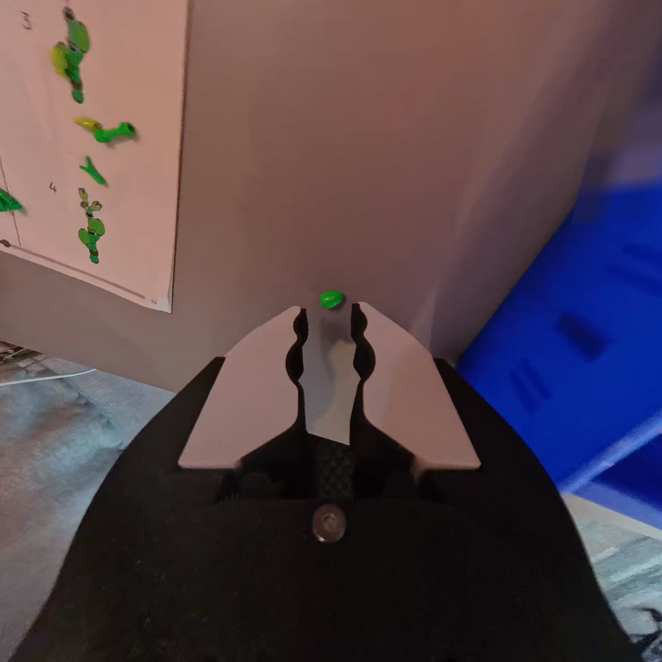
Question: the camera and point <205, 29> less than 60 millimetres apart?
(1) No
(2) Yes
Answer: 1

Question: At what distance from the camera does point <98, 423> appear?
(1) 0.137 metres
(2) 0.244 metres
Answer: 2

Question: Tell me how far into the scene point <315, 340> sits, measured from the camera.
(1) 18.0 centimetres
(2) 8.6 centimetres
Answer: 1

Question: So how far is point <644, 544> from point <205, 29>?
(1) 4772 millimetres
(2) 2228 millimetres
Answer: 2

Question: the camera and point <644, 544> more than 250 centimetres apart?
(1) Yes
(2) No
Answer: 2

